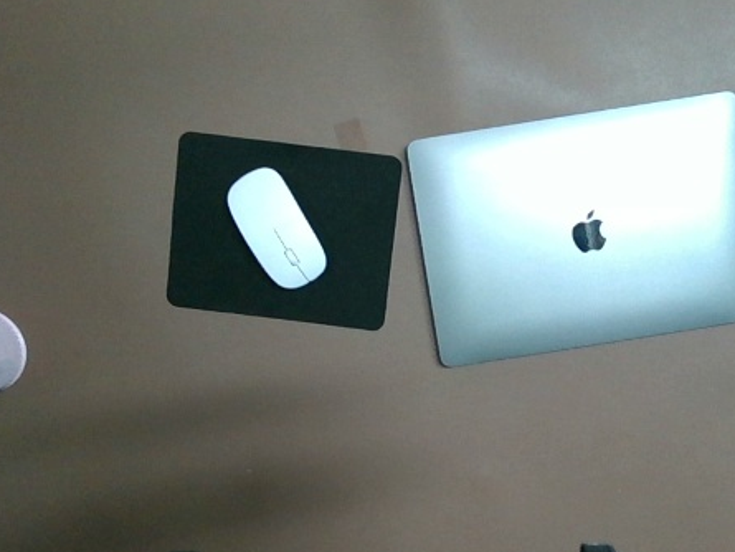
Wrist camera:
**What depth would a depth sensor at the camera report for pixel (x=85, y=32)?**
About 621 millimeters.

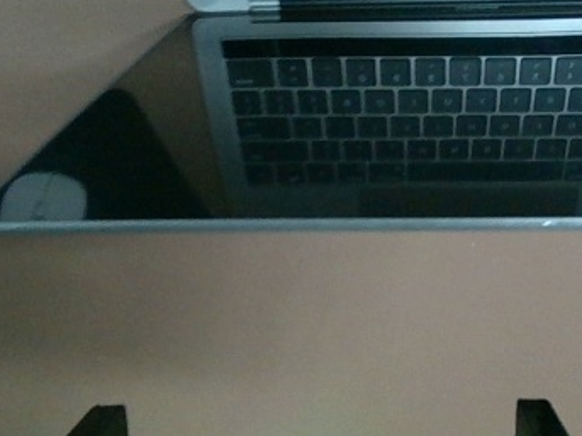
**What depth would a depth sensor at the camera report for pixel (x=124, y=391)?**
About 501 millimeters.

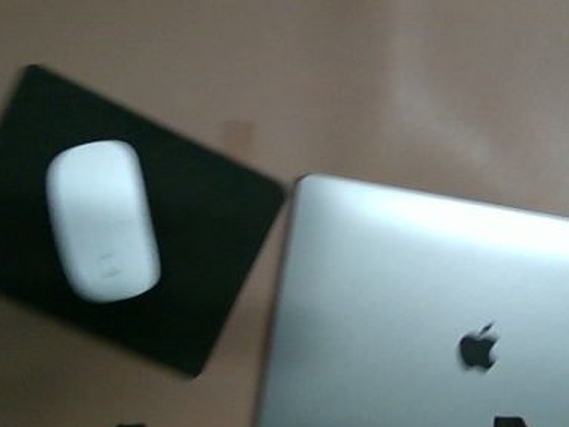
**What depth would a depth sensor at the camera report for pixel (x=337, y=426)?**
About 438 millimeters.

